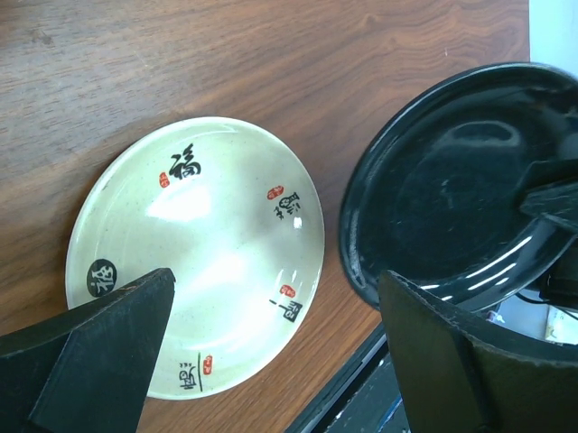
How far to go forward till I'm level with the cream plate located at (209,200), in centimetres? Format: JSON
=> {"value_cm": 6.0}
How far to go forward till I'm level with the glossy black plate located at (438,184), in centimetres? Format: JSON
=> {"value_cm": 6.1}
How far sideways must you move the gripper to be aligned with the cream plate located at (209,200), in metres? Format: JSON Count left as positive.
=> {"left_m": 0.039}
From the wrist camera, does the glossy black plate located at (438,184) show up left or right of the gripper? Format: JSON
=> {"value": "right"}
